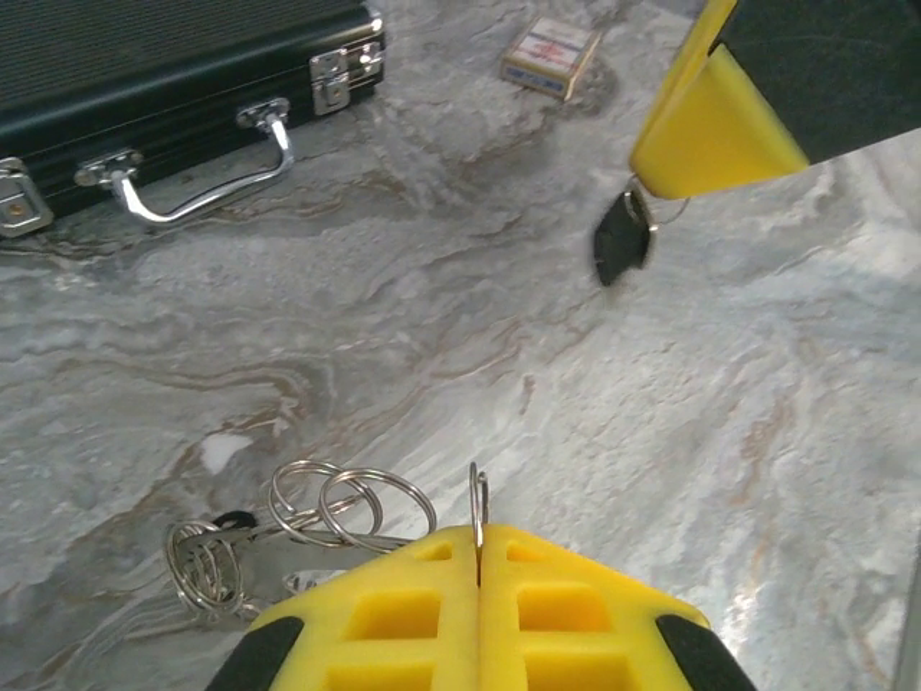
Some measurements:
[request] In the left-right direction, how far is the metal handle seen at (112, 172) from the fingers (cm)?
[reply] 19.8 centimetres left, approximately.
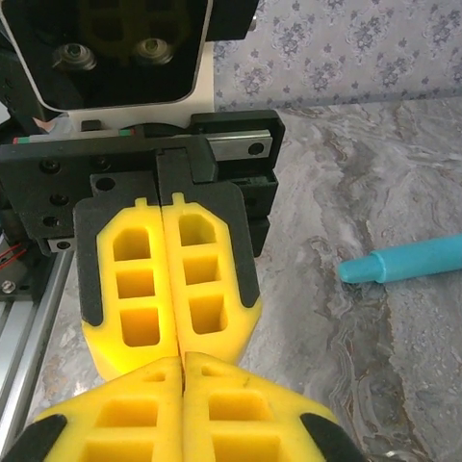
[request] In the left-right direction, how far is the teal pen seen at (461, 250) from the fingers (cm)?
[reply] 26.5 centimetres right, approximately.
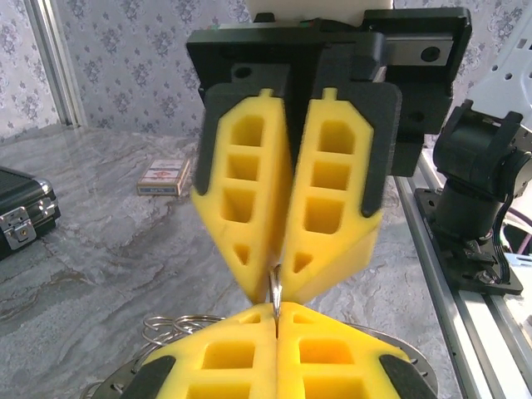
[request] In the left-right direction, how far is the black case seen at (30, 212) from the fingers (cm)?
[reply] 25.7 centimetres left, approximately.
